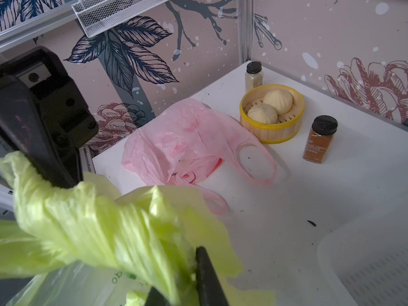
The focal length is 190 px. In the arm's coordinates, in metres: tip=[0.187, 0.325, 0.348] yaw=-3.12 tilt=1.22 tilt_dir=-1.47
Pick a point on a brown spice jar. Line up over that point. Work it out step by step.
Brown spice jar: pixel (321, 142)
Going straight down, the gripper lands at: (184, 256)
Offset right in the image ~ 0.241 m
Offset up in the image ~ 0.260 m
Image right, in the arm's axes = (cos(yaw), sin(yaw)) = (cos(-3.12), sin(-3.12)) = (-1.000, -0.022)
Image up, in the arm's axes = (-sin(yaw), cos(yaw)) = (0.022, -1.000)
Move = offset right * image right + offset up * image up = 0.241 * (-1.000, -0.022) + 0.260 * (0.022, -1.000) = (-0.235, -0.265) m
Target = tip + move = (0.187, 0.325) + (-0.235, -0.265) = (-0.048, 0.060) m
Distance to move = sqrt((-0.235)**2 + (-0.265)**2) = 0.354 m
Lined up already (within 0.02 m)? 0.354 >= 0.02, so no
